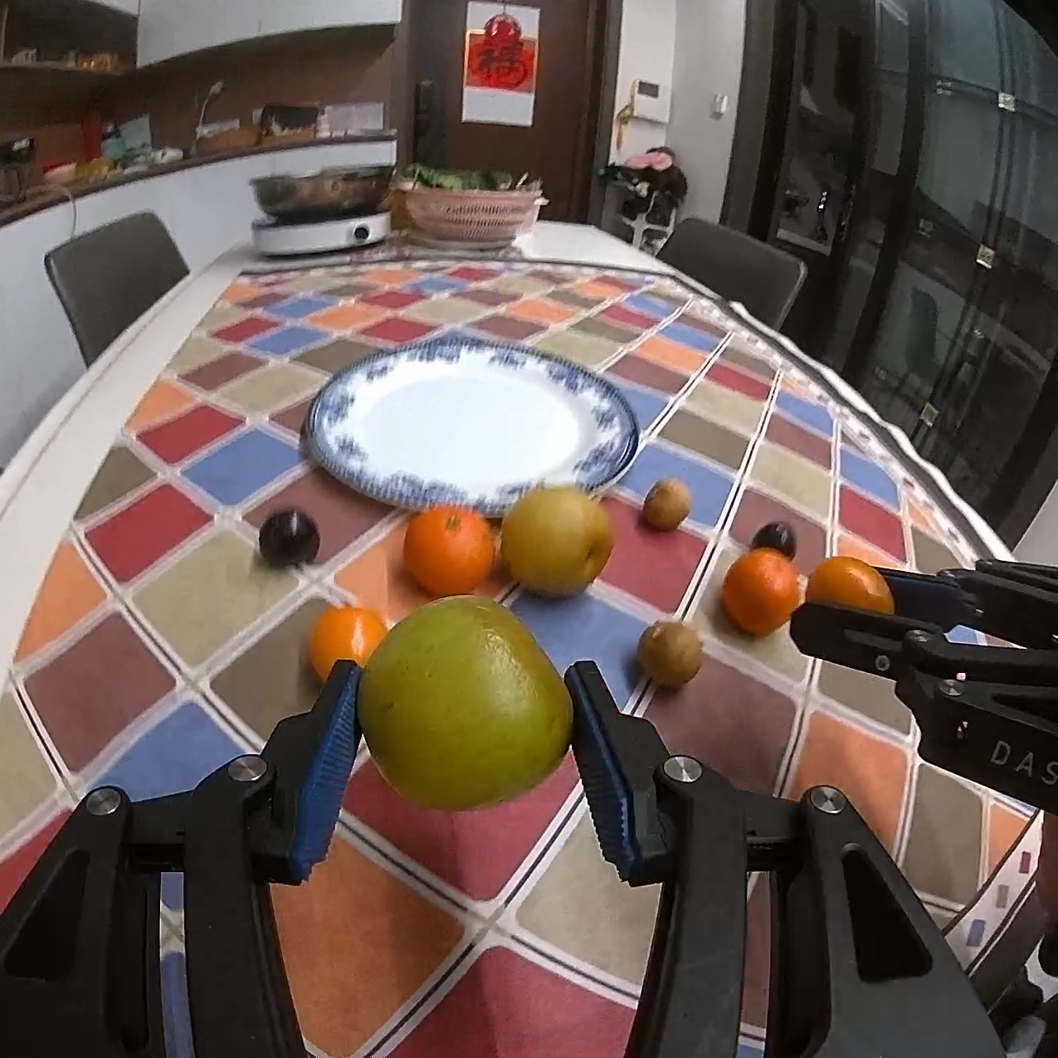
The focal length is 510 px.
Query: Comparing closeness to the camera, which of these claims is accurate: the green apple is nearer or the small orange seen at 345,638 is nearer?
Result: the green apple is nearer
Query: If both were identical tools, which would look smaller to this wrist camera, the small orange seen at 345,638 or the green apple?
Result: the small orange
